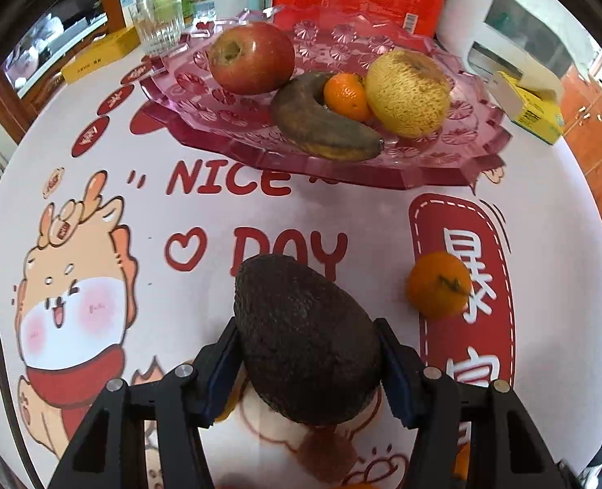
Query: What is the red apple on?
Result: The pink glass plate.
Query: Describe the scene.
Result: A black gripper holds a dark, avocado-like object above a white table printed with a cartoon animal and red lettering. Behind it, a pink glass plate holds several fruits, and an orange citrus fruit sits on the table to the right. A drinking glass and yellow boxes are near the back.
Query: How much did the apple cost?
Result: Can't tell from the photo.
Query: What's the 3D distance the dark avocado near (306, 338) to the surface at (135, 309)? No need to be exact.
Result: 118 mm
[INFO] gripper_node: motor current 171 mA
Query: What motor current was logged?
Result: The logged motor current was 171 mA.
Query: What's the depth of the browned banana near (323, 120) in this frame? No need to be exact.
Result: 133 mm
Query: Please estimate how far the red apple near (251, 58) lies from the yellow pomelo-like fruit near (408, 93). No need to be exact.
Result: 104 mm
